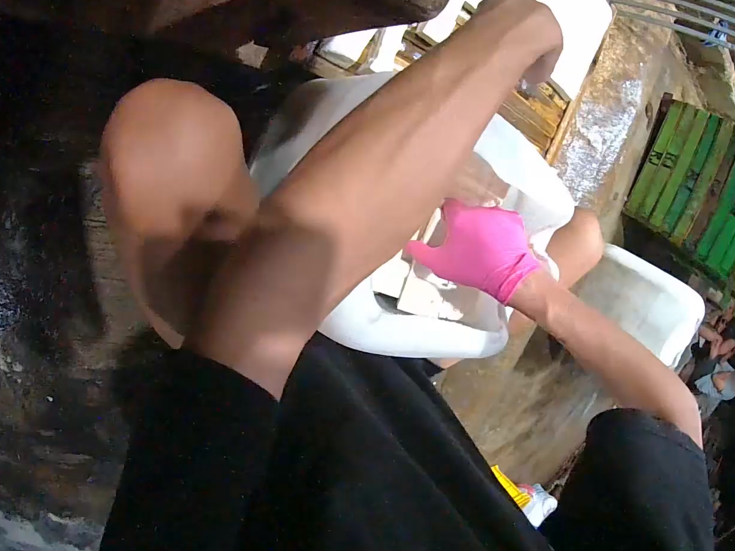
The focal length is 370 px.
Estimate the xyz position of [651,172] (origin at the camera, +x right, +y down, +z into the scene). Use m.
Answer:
(0.908, -0.361, 0.904)

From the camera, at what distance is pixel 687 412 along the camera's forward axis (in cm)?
23.6

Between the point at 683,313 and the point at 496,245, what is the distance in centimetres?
79.0

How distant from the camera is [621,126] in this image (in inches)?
29.00

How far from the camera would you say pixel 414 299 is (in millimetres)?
431

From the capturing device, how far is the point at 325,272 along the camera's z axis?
177 mm

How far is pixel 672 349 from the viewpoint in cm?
70.6

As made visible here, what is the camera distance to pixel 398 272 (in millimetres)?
437

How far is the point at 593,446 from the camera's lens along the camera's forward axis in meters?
0.24

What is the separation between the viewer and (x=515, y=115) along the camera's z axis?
0.60 meters

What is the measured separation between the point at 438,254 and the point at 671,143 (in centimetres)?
109.4

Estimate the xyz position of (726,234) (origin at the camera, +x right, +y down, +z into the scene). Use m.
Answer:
(1.019, -0.139, 0.672)

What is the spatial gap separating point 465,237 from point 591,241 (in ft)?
0.64

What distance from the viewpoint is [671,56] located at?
0.77 m

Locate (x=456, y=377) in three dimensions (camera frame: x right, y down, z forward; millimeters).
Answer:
(236, 277, 950)
